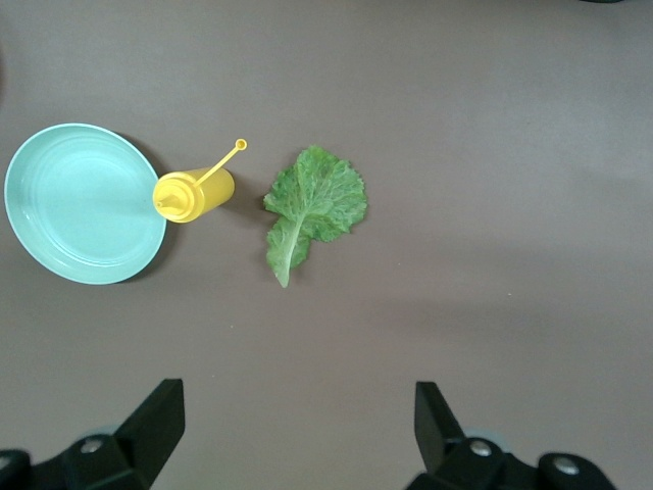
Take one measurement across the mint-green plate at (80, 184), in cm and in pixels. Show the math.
Physical size ≈ 19.8 cm
Edges: (70, 124), (97, 284)
Size in pixels = √((97 - 70)² + (284 - 124)²) = 162 px
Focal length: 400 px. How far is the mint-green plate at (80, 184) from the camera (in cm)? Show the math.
Distance = focal length · physical size / size in pixels = 400 · 19.8 / 162 = 48.9 cm
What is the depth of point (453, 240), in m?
0.514
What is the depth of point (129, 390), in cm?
57.0
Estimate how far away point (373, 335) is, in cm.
54.6
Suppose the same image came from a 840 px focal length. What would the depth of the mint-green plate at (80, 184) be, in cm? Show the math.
Distance = focal length · physical size / size in pixels = 840 · 19.8 / 162 = 102.7 cm
